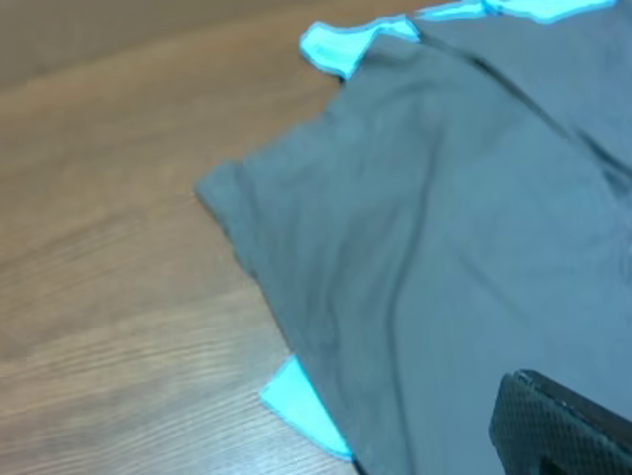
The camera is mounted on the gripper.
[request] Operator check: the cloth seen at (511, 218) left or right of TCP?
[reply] Right.
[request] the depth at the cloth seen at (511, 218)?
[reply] 40.9 centimetres.
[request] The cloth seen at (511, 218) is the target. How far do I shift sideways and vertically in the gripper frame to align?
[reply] Right 20.2 centimetres / down 11.3 centimetres.
